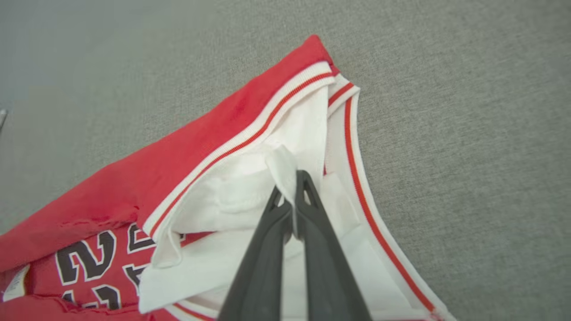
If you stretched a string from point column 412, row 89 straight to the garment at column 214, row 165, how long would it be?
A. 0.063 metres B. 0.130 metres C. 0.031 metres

B. 0.130 metres

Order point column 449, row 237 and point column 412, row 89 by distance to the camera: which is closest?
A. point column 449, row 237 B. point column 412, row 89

A. point column 449, row 237

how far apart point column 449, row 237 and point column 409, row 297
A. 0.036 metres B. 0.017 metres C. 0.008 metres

A. 0.036 metres

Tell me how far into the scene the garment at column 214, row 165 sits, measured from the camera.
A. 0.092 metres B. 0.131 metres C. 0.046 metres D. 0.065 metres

B. 0.131 metres

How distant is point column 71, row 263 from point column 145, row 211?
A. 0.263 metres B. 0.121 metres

B. 0.121 metres

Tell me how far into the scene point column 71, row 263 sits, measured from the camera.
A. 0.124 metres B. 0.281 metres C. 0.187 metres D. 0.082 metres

C. 0.187 metres

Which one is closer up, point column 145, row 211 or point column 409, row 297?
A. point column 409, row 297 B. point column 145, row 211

A. point column 409, row 297

